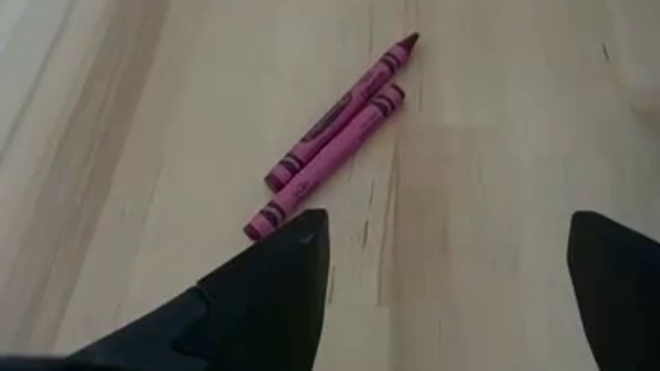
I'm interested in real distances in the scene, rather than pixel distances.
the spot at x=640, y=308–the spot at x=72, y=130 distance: 24 cm
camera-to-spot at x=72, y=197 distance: 25 cm
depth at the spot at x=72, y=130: 26 cm
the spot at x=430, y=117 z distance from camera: 24 cm
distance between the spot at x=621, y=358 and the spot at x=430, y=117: 16 cm
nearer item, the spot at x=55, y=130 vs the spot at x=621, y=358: The spot at x=621, y=358
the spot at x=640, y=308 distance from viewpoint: 8 cm
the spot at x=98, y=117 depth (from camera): 26 cm
